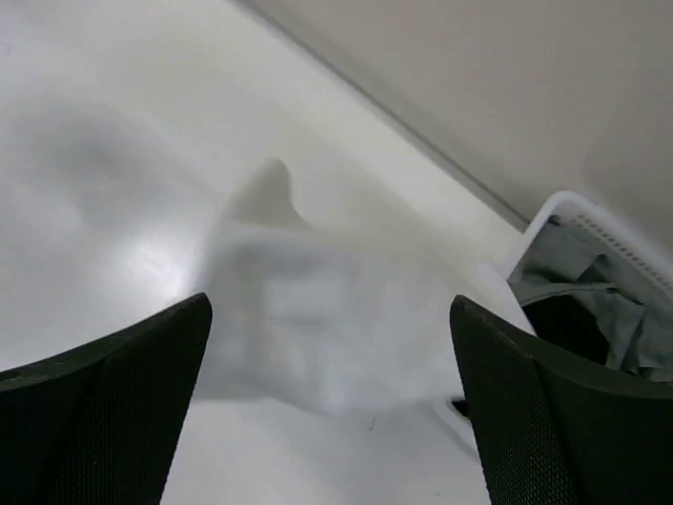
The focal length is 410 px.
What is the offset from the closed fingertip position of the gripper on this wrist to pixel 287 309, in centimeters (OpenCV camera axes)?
(-6.8, 5.7, 37.6)

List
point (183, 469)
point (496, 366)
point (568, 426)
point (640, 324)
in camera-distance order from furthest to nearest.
point (640, 324) > point (183, 469) > point (496, 366) > point (568, 426)

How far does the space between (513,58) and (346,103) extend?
268 mm

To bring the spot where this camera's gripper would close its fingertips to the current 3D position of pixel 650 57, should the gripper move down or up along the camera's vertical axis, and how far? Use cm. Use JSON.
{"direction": "up", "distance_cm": 18.4}

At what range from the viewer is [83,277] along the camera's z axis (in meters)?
0.509

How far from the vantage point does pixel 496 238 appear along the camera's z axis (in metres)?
0.624

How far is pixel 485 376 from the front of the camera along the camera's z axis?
0.110m

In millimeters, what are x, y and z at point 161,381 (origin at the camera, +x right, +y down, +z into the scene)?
(-49, 35, 110)

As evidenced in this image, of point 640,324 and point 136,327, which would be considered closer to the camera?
point 136,327

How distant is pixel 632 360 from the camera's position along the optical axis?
0.499 metres

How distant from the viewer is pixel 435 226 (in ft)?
2.003

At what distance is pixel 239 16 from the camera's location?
0.641m

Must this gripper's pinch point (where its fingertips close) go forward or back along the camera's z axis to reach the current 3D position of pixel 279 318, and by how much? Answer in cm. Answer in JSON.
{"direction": "forward", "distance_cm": 37.5}

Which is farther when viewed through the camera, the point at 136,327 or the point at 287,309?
the point at 287,309

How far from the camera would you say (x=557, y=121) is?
18.22 inches

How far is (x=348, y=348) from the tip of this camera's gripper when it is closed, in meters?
0.389

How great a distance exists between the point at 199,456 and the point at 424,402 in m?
0.286

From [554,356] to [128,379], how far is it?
9.5 cm

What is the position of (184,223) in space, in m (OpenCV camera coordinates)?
(-0.214, -0.034, 0.547)

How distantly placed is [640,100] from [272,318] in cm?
45.6

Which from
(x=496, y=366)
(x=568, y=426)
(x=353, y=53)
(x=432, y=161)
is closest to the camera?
(x=568, y=426)

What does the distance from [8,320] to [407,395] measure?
0.491 metres

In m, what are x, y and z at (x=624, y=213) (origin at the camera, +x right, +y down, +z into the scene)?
(0.345, -0.045, 0.506)

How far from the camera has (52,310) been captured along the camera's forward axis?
49.4 centimetres

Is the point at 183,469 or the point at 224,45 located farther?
the point at 224,45

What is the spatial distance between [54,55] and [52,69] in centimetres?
2.4

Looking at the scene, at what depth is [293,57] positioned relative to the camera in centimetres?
63.9
